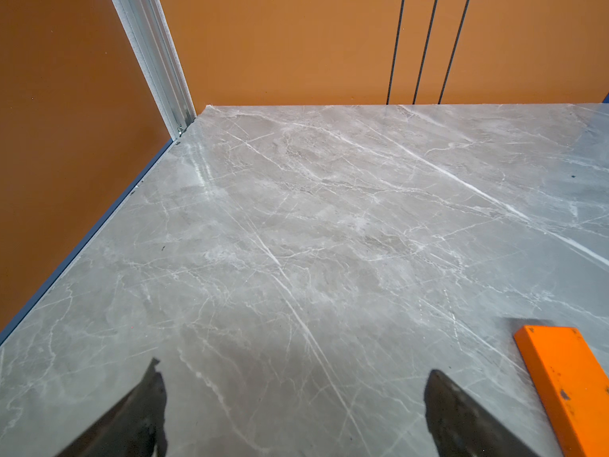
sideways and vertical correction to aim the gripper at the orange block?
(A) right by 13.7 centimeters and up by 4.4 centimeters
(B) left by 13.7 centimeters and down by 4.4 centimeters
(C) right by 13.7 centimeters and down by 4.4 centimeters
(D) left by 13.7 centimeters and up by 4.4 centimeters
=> C
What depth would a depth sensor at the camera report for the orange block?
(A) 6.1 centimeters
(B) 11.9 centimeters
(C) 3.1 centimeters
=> B
